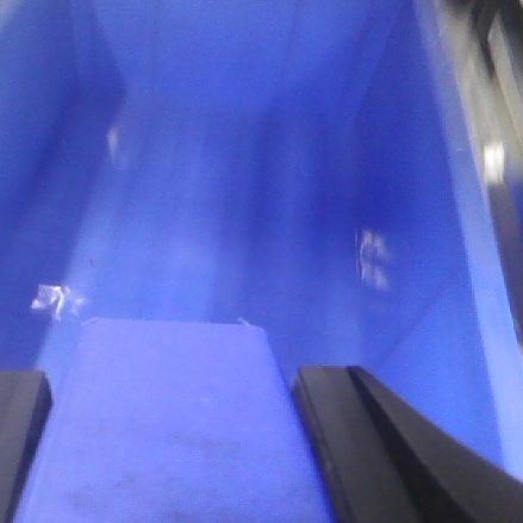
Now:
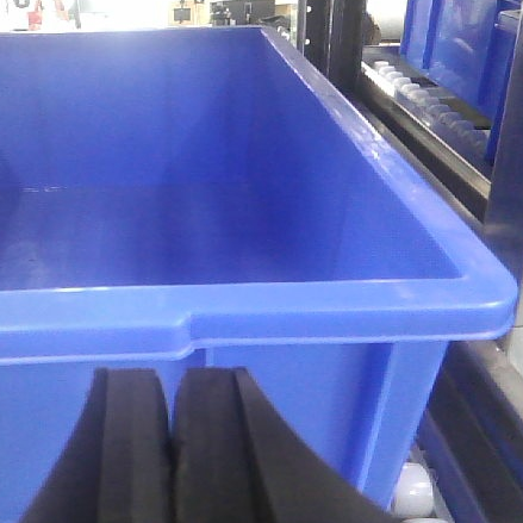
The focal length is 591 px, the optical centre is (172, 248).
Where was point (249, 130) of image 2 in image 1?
[371, 78]
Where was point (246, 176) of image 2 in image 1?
[354, 121]
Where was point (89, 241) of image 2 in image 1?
[185, 177]
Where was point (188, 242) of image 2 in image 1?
[279, 199]
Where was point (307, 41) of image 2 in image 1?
out of view
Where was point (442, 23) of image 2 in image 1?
out of view
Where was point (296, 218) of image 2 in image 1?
[389, 232]
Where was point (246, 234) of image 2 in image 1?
[337, 200]
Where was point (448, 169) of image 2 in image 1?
out of view
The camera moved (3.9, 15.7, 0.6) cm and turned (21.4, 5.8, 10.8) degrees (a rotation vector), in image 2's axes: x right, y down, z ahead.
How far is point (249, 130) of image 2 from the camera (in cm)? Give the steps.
Match in image 1: (371, 78)
Lens distortion: small
Without the rotation = (371, 78) rotated by (-21.4, -5.8, -10.8) degrees = (286, 277)
Parallax in y = 277 − 130 = 147 px
Pixels from centre = 277 − 248 = 29 px
Depth = (focal length × move down − pixels from centre × move ahead) ÷ parallax = (591 × 15.7 − 29 × 0.6) ÷ 147 = (9278.7 − 17.4) ÷ 147 = 9261.3 ÷ 147 = 63.0 cm
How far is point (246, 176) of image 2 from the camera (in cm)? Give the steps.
Match in image 1: (354, 121)
Lens distortion: small
Without the rotation = (354, 121) rotated by (-21.4, -5.8, -10.8) degrees = (282, 319)
Parallax in y = 319 − 176 = 143 px
Pixels from centre = 319 − 248 = 71 px
Depth = (focal length × move down − pixels from centre × move ahead) ÷ parallax = (591 × 15.7 − 71 × 0.6) ÷ 143 = (9278.7 − 42.6) ÷ 143 = 9236.1 ÷ 143 = 64.6 cm
